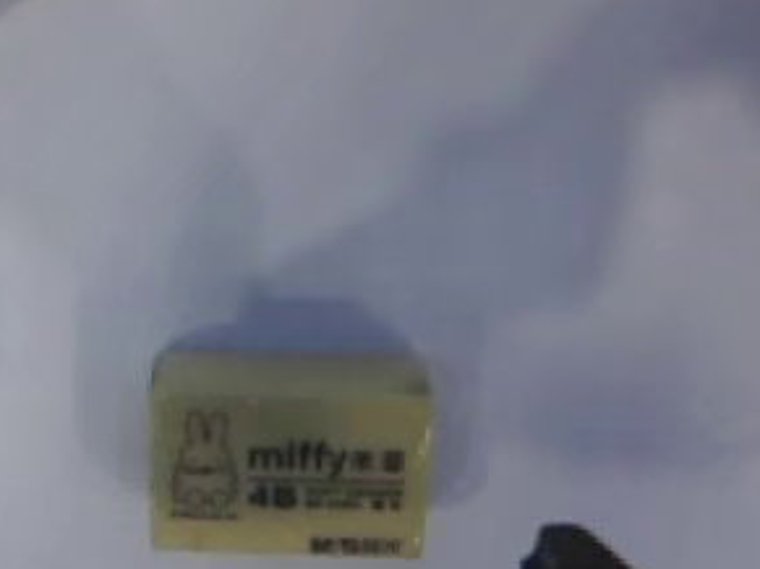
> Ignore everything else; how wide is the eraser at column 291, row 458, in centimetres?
~3.2 cm.
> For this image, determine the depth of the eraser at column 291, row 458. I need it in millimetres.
~144 mm.
